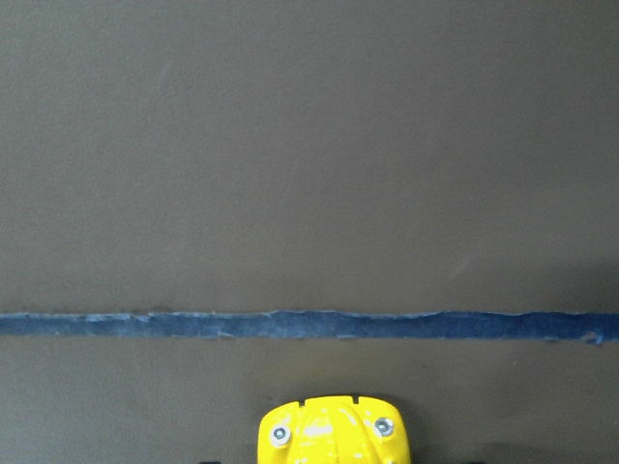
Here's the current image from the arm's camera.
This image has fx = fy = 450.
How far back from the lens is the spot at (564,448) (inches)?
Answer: 6.2 inches
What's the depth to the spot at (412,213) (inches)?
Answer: 5.5 inches
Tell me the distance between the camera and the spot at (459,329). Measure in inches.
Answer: 5.9 inches
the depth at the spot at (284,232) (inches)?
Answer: 5.5 inches
